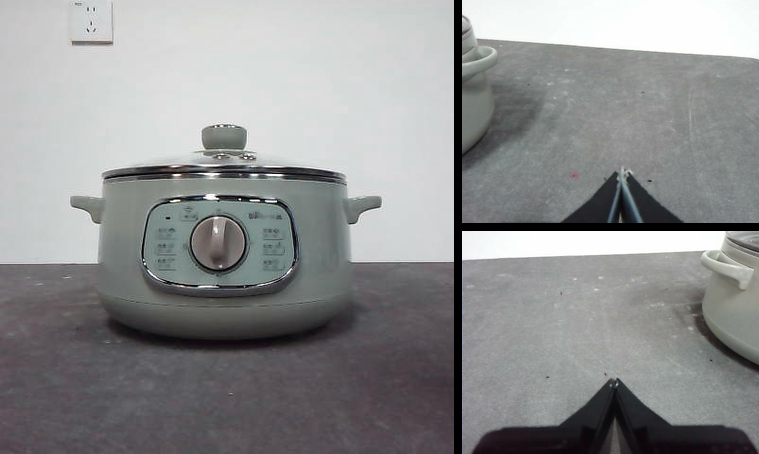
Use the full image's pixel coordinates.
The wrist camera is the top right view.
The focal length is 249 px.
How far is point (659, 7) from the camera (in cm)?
65.4
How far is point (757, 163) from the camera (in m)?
0.333
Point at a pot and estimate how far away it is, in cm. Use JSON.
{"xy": [462, 96], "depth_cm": 26.0}
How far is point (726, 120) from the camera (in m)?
0.421
